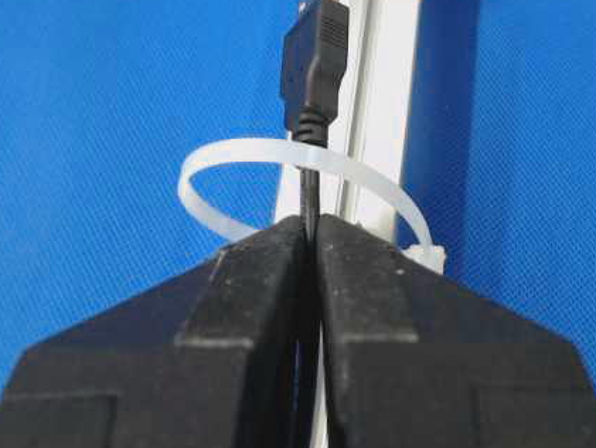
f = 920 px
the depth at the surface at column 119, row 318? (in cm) ~10.1 cm
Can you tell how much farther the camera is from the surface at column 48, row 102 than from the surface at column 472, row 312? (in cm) ~14.8 cm
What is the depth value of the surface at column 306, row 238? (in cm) ~14.1 cm
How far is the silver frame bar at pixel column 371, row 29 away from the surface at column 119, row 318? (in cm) ~15.8 cm
